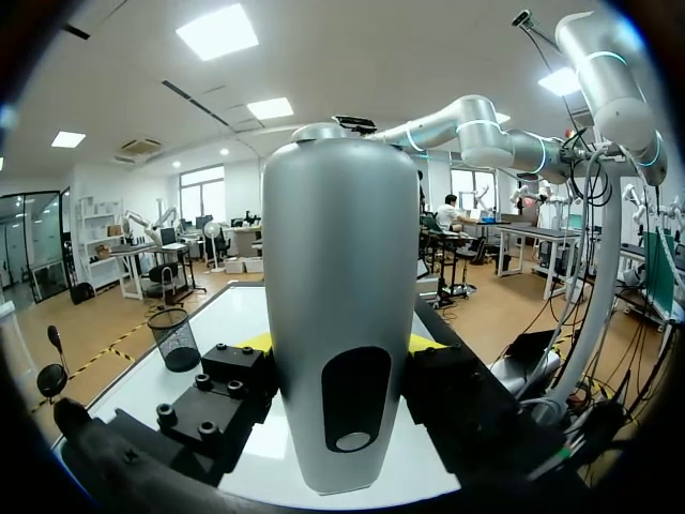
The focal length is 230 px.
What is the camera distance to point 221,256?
4345mm

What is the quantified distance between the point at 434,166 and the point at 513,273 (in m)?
3.259

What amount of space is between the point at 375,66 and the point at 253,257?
3646mm

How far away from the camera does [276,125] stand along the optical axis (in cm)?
350.9

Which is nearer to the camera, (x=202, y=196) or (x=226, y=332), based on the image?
(x=226, y=332)

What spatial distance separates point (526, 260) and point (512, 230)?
4.940 feet

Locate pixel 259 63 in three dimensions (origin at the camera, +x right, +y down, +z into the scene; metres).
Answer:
(-0.859, -1.939, 1.635)

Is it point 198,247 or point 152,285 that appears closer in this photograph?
point 152,285

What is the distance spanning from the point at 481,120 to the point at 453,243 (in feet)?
7.006

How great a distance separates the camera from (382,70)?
77.65 inches

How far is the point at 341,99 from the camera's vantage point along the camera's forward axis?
275.2 centimetres

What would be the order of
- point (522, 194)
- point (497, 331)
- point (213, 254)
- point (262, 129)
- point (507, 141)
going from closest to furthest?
point (507, 141) < point (497, 331) < point (522, 194) < point (262, 129) < point (213, 254)

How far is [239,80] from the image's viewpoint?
1.868m

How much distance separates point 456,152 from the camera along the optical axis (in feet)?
16.133

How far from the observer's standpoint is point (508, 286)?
2.391 meters

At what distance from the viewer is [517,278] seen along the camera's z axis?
2601 millimetres

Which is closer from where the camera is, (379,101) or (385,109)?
(379,101)

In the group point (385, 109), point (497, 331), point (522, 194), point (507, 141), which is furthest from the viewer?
point (385, 109)

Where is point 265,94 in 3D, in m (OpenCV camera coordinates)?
(-1.006, -2.052, 2.351)

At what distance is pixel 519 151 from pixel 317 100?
3.126 meters

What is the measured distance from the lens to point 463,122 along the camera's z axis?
1.416ft

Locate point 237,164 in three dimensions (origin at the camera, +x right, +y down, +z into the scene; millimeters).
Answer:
(-2690, -2197, 5059)

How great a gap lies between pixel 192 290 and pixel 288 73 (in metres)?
3.182
